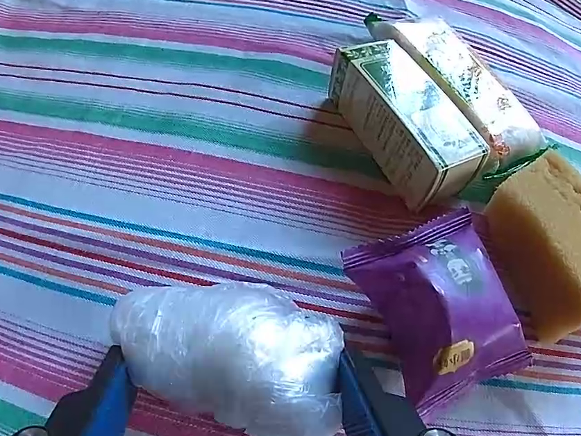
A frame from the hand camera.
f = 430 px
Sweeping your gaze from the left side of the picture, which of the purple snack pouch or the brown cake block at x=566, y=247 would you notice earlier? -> the purple snack pouch
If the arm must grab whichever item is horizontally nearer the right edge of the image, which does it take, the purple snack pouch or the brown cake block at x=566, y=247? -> the brown cake block
